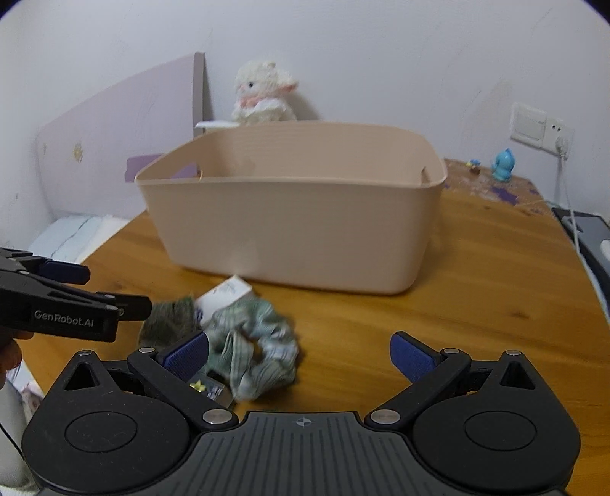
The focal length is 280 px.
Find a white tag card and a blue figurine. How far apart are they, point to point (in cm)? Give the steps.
White tag card: at (225, 296), depth: about 25.5 cm
Blue figurine: at (503, 164), depth: about 46.2 cm
Offset across the image: about 54.8 cm
Depth offset = 46.2 - 25.5 = 20.7 cm
Total distance = sqrt(offset across the image^2 + depth offset^2) = sqrt(54.8^2 + 20.7^2) = 58.6 cm
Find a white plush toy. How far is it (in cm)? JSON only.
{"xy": [263, 94], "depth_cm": 53.5}
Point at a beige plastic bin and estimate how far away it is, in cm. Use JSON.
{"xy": [297, 225], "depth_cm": 21.5}
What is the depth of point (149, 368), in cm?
7.4
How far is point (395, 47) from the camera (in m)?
0.457
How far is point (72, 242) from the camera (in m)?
0.935
